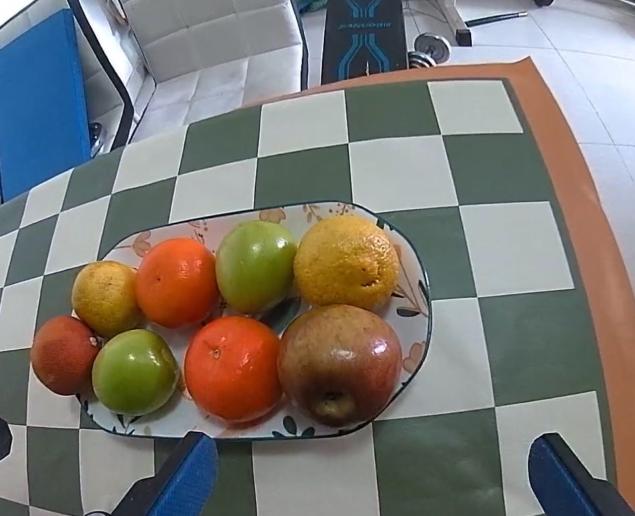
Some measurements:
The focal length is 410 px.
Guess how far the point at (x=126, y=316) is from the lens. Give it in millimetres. 254 mm from the camera.
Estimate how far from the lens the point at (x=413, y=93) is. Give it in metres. Roughly 0.348 m from the viewpoint.
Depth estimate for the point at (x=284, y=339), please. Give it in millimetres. I'd estimate 199 mm.
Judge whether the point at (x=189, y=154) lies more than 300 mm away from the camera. Yes
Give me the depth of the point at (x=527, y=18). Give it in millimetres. I'd estimate 1490 mm.
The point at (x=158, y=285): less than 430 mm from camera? Yes
